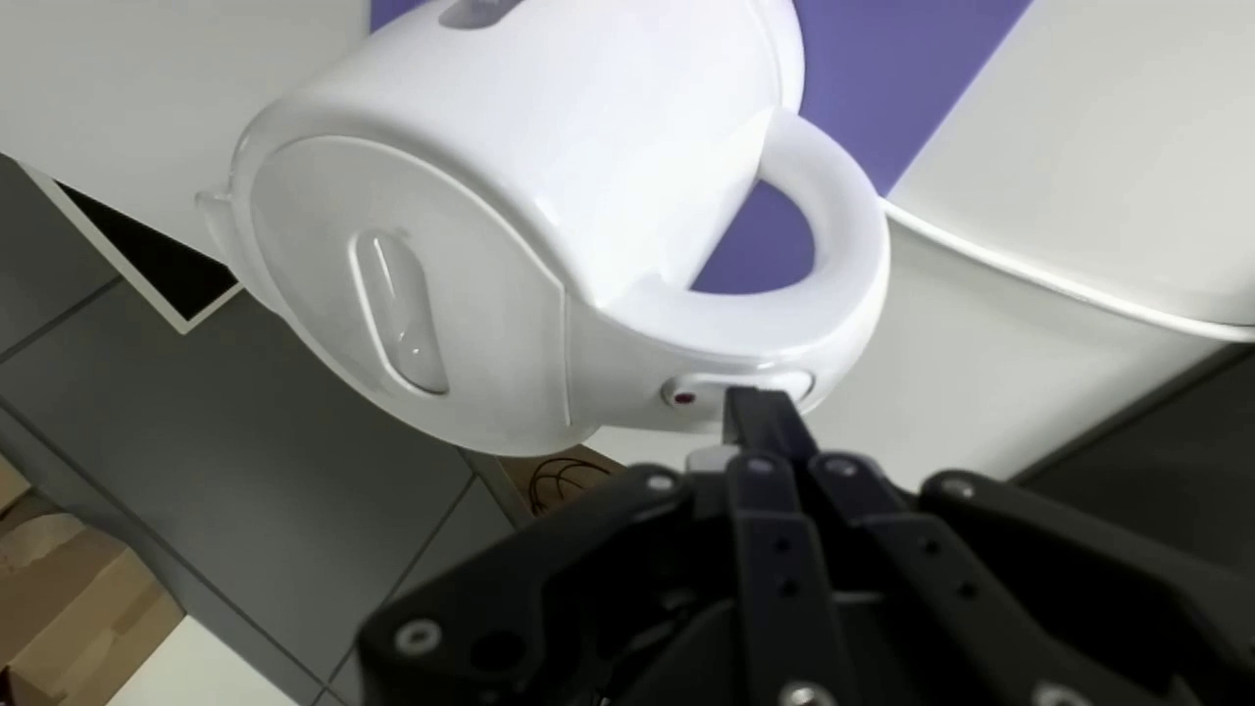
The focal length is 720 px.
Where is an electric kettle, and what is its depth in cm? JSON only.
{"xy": [476, 204], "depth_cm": 16.3}
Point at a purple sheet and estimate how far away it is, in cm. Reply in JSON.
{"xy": [899, 52], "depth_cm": 27.4}
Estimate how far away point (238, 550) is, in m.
1.38
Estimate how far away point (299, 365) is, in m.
1.48
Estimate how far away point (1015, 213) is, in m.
0.30
